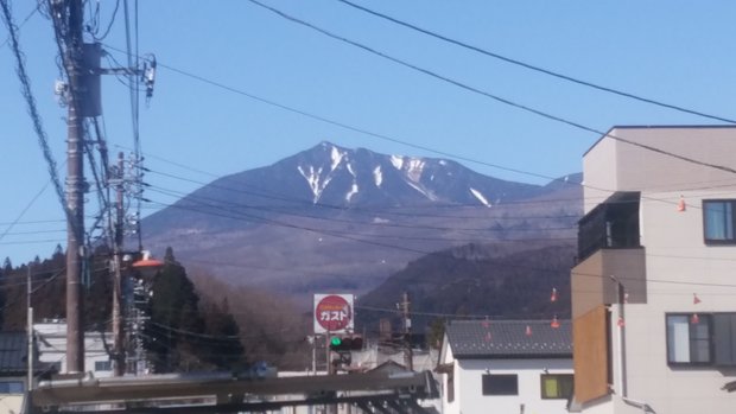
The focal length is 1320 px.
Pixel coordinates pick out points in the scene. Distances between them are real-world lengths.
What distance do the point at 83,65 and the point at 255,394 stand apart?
845 cm

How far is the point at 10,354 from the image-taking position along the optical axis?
42719 millimetres

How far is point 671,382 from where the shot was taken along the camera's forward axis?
31109 mm

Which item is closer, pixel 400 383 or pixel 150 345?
pixel 400 383

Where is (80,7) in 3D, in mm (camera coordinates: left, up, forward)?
(3731, 2585, 17047)

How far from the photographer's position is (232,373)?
1023 cm

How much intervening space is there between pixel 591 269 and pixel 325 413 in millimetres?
7647

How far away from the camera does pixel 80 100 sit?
57.3 ft

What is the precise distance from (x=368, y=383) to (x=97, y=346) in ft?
152

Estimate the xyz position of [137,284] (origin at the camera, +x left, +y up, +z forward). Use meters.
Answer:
(6.75, -2.25, 38.44)

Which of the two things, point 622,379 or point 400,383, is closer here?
point 400,383

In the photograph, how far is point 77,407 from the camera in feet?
34.3

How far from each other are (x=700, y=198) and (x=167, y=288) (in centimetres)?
3738

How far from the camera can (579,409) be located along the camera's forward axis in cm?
3638

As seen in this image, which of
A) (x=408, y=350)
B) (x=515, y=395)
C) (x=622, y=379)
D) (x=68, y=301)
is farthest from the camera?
(x=515, y=395)

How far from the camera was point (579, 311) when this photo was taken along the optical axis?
35.7 m

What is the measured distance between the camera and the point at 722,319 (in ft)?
102

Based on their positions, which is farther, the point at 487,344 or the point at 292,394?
the point at 487,344

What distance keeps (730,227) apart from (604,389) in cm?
500

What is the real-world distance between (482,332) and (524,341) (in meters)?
1.72

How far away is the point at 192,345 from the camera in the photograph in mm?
65688

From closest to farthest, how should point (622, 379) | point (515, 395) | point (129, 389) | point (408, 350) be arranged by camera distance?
1. point (129, 389)
2. point (622, 379)
3. point (408, 350)
4. point (515, 395)

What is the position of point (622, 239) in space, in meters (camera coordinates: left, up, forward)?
(-6.35, -0.80, 32.78)
